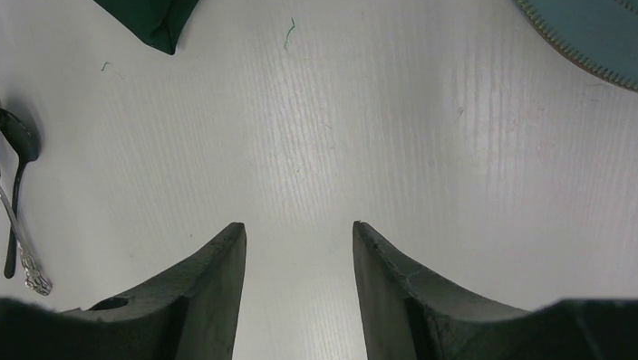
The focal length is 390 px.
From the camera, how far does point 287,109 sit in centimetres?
24.2

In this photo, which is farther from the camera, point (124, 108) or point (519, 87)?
point (124, 108)

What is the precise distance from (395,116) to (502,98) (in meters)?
0.056

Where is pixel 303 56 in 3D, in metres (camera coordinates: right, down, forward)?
(-0.009, -0.072, 0.228)

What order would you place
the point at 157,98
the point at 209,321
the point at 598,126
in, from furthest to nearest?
the point at 157,98, the point at 598,126, the point at 209,321

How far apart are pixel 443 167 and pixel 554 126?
0.194ft

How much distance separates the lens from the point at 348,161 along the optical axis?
0.808ft

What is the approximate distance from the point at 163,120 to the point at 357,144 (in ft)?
0.445

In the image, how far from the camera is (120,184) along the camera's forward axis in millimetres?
301

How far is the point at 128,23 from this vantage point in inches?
8.55

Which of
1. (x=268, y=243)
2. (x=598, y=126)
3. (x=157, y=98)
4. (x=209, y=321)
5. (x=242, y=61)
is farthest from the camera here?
(x=268, y=243)

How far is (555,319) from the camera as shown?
36mm

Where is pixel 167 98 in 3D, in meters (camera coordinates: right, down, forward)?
(-0.103, -0.055, 0.261)

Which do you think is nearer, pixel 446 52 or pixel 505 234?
pixel 446 52

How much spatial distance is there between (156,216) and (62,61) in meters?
0.130

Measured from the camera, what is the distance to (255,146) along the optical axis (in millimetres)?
259

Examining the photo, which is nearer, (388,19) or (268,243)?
(388,19)

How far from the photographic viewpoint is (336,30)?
21.7cm

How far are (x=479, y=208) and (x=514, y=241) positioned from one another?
0.098 ft

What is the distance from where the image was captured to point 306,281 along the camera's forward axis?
29.2cm

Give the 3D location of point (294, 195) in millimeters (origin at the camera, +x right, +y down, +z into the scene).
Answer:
(-16, 11, 265)

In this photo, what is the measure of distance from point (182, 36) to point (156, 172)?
0.336 ft

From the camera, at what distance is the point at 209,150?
0.881 feet
